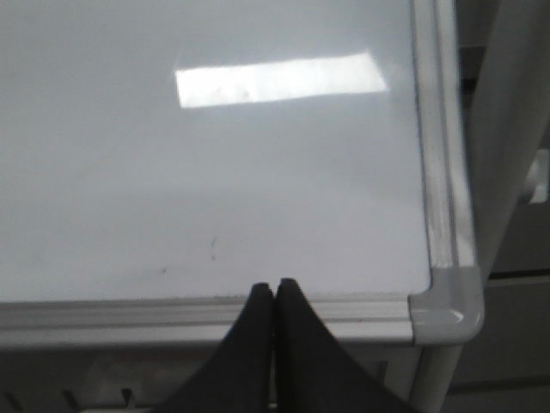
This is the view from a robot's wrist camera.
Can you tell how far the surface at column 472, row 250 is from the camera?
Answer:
I'd estimate 0.196 m.
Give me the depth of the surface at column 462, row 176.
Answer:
0.202 m, roughly.
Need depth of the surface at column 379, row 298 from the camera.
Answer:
Estimated at 0.190 m.
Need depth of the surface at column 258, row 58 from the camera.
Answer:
About 0.211 m.
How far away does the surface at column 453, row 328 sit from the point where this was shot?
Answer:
Somewhere near 0.185 m.
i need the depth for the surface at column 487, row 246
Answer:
The depth is 0.204 m.
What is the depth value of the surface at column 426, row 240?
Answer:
The depth is 0.197 m.
